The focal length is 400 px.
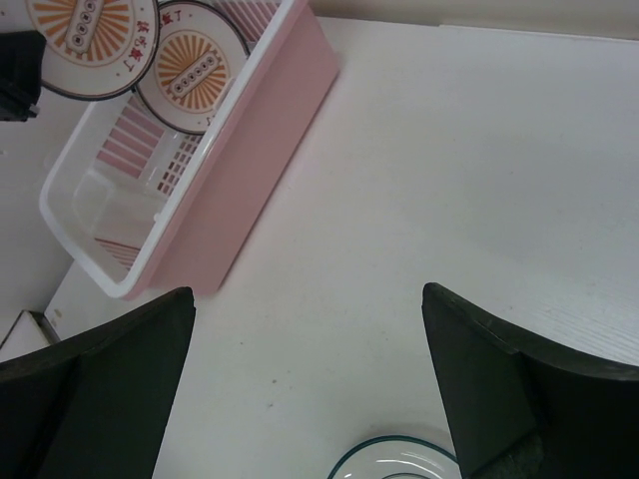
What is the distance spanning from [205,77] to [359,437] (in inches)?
20.35

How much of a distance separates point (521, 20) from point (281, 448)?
21.55 inches

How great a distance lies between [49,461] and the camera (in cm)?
7.0

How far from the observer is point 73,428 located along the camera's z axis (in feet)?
0.250

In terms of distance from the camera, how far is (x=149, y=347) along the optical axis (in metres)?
0.109

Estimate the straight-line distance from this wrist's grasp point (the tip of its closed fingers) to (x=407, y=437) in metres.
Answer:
0.285

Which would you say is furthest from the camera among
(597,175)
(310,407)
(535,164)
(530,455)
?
(310,407)

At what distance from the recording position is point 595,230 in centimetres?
34.8

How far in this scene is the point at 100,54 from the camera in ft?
1.440

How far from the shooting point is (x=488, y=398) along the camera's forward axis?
9.1 centimetres

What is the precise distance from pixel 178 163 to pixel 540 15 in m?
0.544

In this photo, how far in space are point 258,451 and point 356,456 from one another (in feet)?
0.414

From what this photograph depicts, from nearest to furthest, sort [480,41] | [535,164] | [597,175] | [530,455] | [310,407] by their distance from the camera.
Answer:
[530,455] < [597,175] < [535,164] < [310,407] < [480,41]

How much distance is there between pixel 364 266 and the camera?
1.473ft

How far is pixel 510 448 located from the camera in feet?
0.263

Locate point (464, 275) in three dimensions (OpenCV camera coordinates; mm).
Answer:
(142, 33, 391)

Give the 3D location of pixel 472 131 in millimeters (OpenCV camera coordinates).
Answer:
(168, -123, 435)

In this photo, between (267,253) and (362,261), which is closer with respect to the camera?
(362,261)

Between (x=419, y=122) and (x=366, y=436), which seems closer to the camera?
(x=366, y=436)

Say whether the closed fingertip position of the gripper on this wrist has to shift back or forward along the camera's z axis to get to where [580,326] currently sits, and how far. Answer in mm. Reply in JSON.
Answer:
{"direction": "forward", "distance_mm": 182}

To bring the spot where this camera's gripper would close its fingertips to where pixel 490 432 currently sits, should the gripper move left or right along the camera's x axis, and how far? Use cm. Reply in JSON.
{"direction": "right", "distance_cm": 4.4}

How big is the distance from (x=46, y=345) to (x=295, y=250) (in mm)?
543

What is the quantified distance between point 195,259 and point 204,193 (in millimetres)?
87

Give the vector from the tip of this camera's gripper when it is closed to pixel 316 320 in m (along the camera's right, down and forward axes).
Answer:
(-0.001, 0.072, 0.310)

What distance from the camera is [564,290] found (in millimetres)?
345

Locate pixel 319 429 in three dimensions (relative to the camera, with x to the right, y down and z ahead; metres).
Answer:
(-0.003, 0.199, 0.417)

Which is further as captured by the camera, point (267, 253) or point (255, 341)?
point (267, 253)
